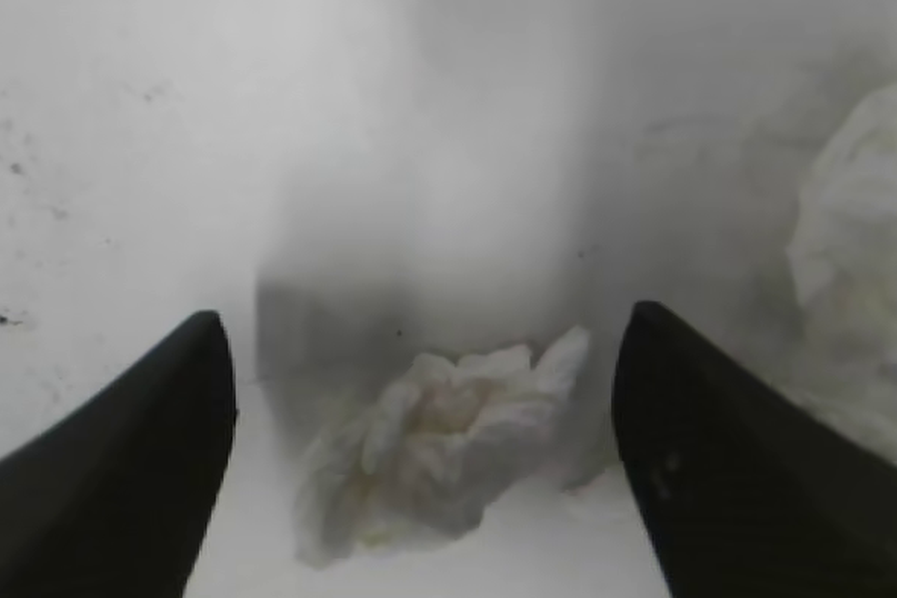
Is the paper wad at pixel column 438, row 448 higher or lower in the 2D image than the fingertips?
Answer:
Lower.
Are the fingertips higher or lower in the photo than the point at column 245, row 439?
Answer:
Higher.
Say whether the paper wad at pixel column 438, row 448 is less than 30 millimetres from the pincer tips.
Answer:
Yes.
